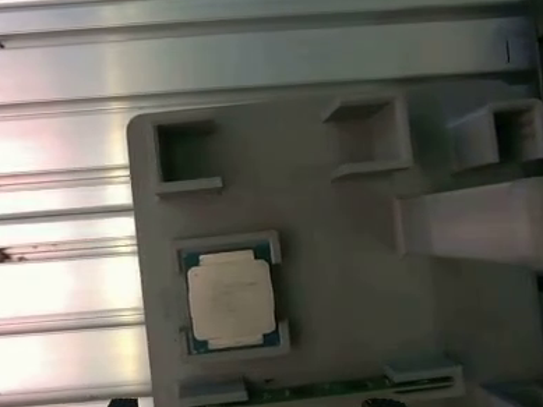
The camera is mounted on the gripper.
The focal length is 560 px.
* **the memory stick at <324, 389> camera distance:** 296 mm.
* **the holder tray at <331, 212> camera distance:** 307 mm.
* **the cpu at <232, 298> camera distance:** 284 mm.
